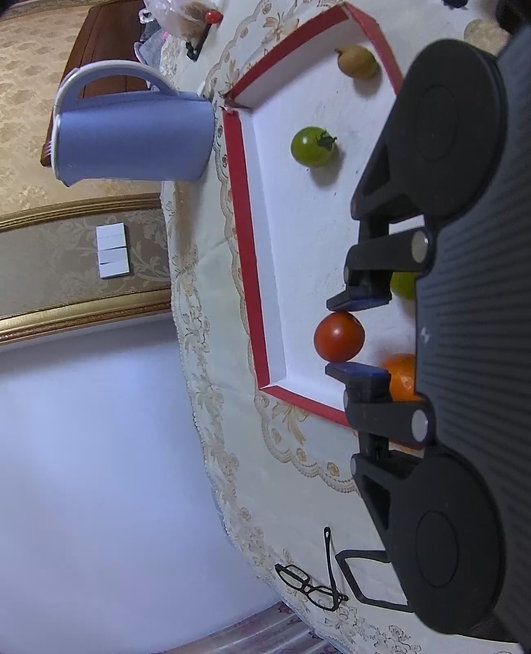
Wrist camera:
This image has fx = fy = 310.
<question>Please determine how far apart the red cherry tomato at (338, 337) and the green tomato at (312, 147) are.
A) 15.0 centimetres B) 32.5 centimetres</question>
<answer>A</answer>
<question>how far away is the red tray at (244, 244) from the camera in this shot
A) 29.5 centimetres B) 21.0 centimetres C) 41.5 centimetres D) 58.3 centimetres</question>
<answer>A</answer>
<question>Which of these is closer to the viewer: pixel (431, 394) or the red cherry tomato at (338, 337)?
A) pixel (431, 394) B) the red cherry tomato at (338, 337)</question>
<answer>A</answer>
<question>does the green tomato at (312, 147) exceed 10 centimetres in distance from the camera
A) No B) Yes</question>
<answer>B</answer>
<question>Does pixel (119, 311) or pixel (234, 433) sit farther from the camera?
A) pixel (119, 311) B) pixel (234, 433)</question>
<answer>A</answer>
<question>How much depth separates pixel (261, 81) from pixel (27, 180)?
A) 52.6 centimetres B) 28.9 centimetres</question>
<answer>A</answer>
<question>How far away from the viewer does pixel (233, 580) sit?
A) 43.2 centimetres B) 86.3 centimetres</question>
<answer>B</answer>
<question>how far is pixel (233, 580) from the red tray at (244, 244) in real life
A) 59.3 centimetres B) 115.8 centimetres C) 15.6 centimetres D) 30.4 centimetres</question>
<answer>B</answer>
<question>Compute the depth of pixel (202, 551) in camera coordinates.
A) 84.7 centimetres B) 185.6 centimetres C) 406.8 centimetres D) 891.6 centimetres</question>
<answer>A</answer>
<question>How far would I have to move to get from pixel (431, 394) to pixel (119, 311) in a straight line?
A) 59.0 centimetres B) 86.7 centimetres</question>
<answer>B</answer>
